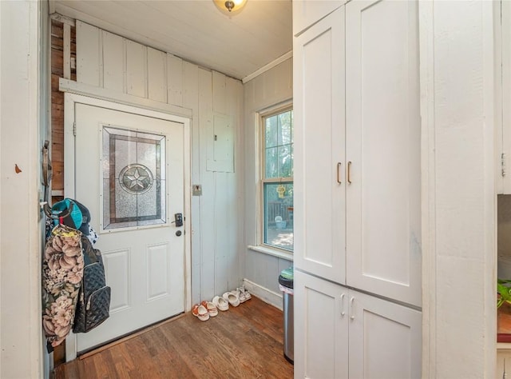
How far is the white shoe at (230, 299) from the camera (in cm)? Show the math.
Edge pixels: (222, 297), (239, 297)
Physical span across the line of sight ≈ 20.0 cm
Span in the image = 239 - 222 = 17 px
Focal length ≈ 230 px
Depth = focal length * physical span / span in the image = 230 * 20.0 / 17 = 270.6 cm
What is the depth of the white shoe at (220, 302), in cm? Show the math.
Edge pixels: (215, 296), (226, 310)
Physical span across the line of sight ≈ 20.9 cm
Span in the image = sqrt((226 - 215)^2 + (310 - 296)^2) = 18 px
Depth = focal length * physical span / span in the image = 230 * 20.9 / 18 = 267.1 cm
